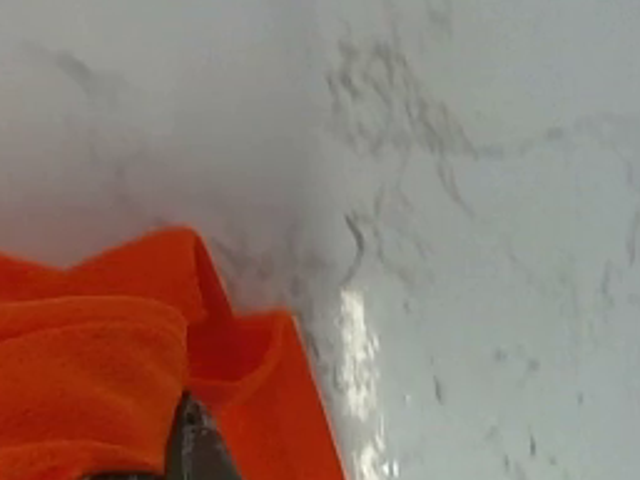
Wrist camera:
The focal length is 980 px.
Question: How far from the camera would you say the spot at pixel x=549, y=404 is?
Answer: About 188 mm.

Question: Determine whether the spot at pixel x=285, y=227 is located at a distance greater than 110 mm from the camera. (Y/N)
Answer: Y

Question: From where this photo was taken, how far away is the spot at pixel x=178, y=264?
Answer: 174 mm, roughly.

Question: How far away does the spot at pixel x=397, y=332 sit from the point where this was shot?
Answer: 184 mm or so.

Question: The spot at pixel x=200, y=359 is how far from the camera?
Answer: It's roughly 176 mm from the lens.

Question: Compute the depth of the spot at pixel x=138, y=50 in camera coordinates.
Answer: I'd say 173 mm.

